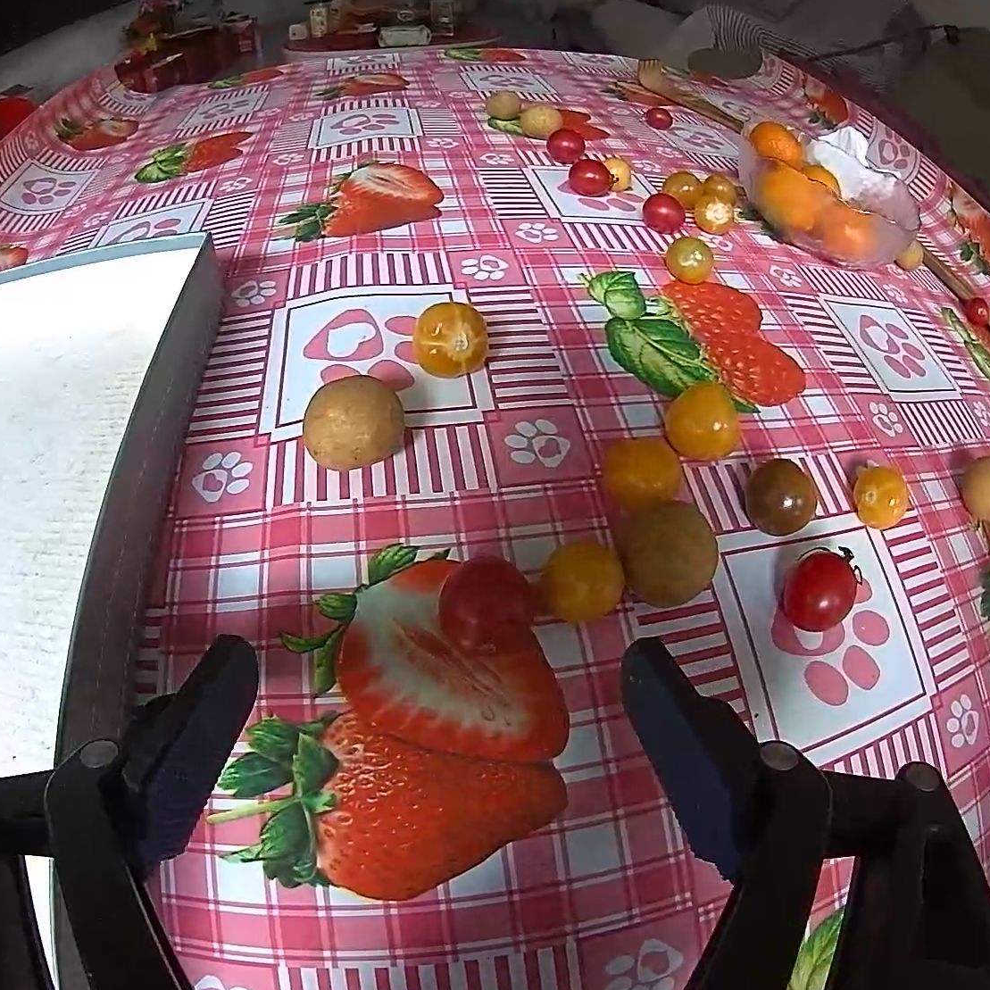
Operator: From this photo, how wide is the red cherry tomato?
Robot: 0.9 in
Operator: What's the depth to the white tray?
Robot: 4.9 in
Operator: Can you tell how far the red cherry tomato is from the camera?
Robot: 4.8 in
